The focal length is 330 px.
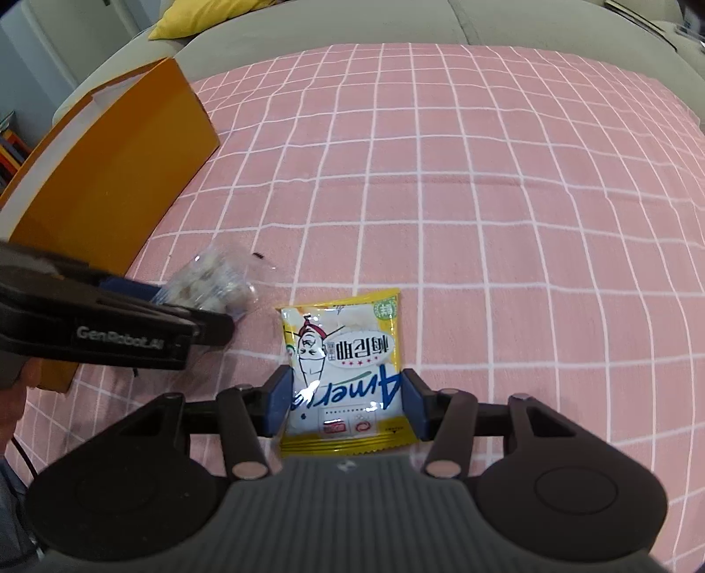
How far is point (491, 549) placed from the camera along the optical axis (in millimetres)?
35

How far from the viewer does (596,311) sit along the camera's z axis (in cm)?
15.7

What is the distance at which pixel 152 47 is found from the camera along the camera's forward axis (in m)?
0.595

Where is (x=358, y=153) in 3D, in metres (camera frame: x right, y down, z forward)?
(0.008, -0.115, 0.246)

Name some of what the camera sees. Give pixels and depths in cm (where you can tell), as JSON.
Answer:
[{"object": "pink blanket", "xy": [484, 176], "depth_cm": 21.4}, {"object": "yellow cushion", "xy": [198, 17]}, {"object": "clear pack", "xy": [211, 282]}, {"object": "yellow snack packet", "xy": [344, 352], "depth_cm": 14.5}]

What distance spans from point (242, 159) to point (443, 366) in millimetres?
245

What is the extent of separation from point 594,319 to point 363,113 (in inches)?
9.91

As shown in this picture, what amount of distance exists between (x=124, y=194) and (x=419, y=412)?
0.266m

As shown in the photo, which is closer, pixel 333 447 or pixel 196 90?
pixel 333 447

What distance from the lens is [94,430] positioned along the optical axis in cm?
18.3

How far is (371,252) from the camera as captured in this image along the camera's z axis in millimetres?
203

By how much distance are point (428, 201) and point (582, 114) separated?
0.217 meters

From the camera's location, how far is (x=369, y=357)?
14.4 centimetres

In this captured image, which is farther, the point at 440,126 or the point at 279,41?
the point at 279,41

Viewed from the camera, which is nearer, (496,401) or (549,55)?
(496,401)

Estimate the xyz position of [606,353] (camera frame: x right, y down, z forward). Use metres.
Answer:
(0.148, 0.032, 0.145)

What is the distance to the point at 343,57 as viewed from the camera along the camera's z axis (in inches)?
13.59

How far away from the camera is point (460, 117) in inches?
9.76
